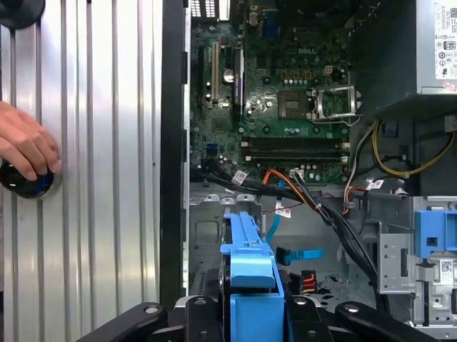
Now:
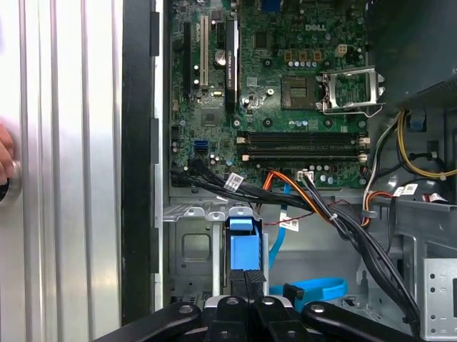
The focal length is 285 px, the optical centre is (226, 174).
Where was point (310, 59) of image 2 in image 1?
[302, 77]
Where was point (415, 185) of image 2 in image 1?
[382, 181]
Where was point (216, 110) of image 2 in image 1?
[224, 119]
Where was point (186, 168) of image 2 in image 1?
[199, 166]
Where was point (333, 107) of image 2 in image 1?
[321, 117]
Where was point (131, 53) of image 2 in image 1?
[167, 82]
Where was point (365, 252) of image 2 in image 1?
[342, 234]
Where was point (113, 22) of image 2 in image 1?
[139, 44]
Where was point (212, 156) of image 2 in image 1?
[221, 157]
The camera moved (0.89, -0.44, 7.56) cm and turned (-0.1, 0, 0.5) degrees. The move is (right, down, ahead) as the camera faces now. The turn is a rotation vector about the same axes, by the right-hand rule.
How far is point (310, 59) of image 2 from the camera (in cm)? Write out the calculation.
In image 1: (302, 77)
Lens distortion: small
With the camera's turn undone = (302, 77) rotated by (0.1, 0, -0.5) degrees = (301, 76)
Shift in y = 76 - 59 = 17 px
Pixels from centre = 76 - 174 = -98 px
Depth = (focal length * move down - pixels from centre * move ahead) / shift = (285 * (-0.44) - (-98) * 7.56) / 17 = (-125.4 - (-740.88)) / 17 = 615.48 / 17 = 36.2 cm
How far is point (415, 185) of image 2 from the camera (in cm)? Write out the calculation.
In image 1: (382, 181)
Lens distortion: small
With the camera's turn undone = (382, 181) rotated by (0.1, 0, -0.5) degrees = (382, 179)
Shift in x = 382 - 415 = -33 px
Pixels from centre = 382 - 226 = 156 px
Depth = (focal length * move right - pixels from centre * move ahead) / shift = (285 * 0.89 - 156 * 7.56) / (-33) = (253.65 - 1179.36) / (-33) = -925.71 / (-33) = 28.1 cm
